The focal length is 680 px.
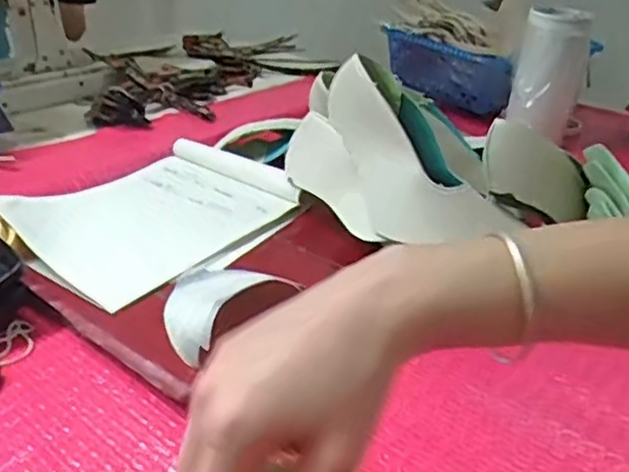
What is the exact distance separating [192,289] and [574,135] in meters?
0.834

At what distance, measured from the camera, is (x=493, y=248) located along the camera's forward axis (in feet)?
0.888

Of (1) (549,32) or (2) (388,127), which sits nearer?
(2) (388,127)

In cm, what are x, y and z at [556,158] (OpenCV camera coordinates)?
(26.4, -8.4, 73.4)

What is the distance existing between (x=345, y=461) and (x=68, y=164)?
653mm

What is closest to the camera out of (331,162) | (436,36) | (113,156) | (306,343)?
(306,343)

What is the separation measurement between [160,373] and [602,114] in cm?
96.3

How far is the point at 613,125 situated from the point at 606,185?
0.562m

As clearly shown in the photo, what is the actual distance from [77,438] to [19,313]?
16.2cm

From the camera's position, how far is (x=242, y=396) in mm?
235

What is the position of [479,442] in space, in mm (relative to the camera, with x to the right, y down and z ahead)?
(118, 148, 485)

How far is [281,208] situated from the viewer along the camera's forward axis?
0.739 meters

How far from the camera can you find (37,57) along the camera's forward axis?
3.429 feet

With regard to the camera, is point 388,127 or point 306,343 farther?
point 388,127

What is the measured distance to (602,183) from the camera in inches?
26.74

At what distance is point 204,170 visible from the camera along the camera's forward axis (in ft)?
2.654

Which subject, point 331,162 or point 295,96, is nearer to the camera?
point 331,162

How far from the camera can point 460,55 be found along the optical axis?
3.634 feet

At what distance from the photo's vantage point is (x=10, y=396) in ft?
1.648

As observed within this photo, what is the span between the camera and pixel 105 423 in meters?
0.484

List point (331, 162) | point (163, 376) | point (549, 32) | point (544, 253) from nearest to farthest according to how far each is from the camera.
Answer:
point (544, 253) → point (163, 376) → point (331, 162) → point (549, 32)

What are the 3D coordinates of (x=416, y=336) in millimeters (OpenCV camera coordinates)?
(39, 38, 257)

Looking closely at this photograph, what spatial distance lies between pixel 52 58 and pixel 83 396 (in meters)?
0.710
